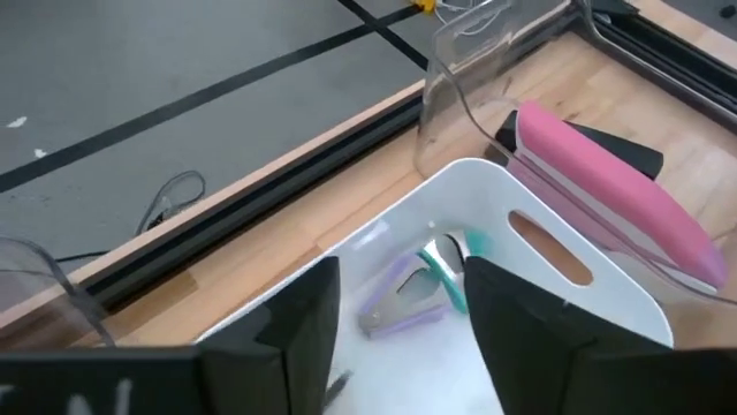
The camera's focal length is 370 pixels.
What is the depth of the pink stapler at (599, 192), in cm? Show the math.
True size ≈ 17.1 cm
Edges: (517, 121), (714, 291)
Size in pixels = √((714 − 517)² + (291 − 121)²) = 260 px
Depth = focal length × true size / size in pixels = 370 × 17.1 / 260 = 24.3 cm
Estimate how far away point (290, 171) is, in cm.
27.0
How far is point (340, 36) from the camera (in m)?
1.768
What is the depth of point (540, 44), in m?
0.424
